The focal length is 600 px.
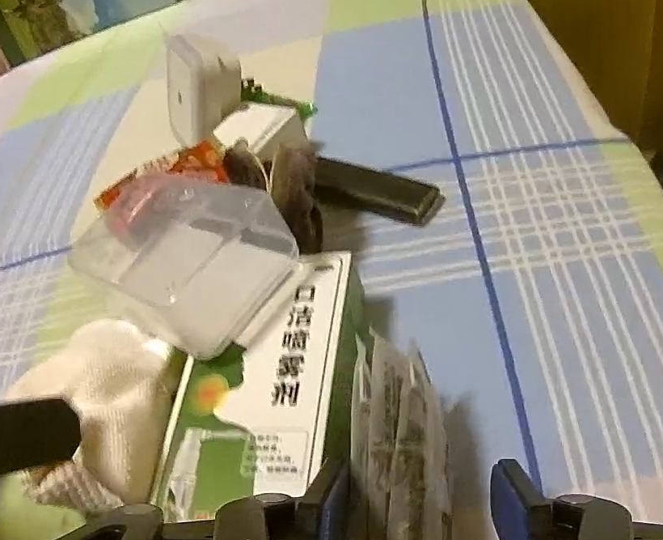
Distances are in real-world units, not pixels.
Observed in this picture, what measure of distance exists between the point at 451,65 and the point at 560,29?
45.2 cm

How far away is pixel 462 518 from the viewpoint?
18.1 cm

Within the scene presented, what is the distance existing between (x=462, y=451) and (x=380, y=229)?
11.8 cm

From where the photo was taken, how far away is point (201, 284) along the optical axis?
0.223m

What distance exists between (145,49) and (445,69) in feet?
0.941

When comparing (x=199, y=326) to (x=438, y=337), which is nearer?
(x=199, y=326)

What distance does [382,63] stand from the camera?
382 mm

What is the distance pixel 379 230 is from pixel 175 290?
4.06 inches

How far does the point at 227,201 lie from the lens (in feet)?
0.775

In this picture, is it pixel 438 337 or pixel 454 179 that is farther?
pixel 454 179

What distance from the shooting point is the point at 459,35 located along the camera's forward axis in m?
0.389

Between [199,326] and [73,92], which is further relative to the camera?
[73,92]

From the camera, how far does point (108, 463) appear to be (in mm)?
184

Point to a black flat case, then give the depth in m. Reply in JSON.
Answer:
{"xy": [378, 189], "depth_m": 0.285}

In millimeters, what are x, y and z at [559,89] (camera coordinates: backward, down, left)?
(-325, -108, -130)

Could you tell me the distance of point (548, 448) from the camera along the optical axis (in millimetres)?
189

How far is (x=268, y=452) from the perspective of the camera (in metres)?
0.180

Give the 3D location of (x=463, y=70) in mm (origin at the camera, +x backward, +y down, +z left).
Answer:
(-357, -126, -79)
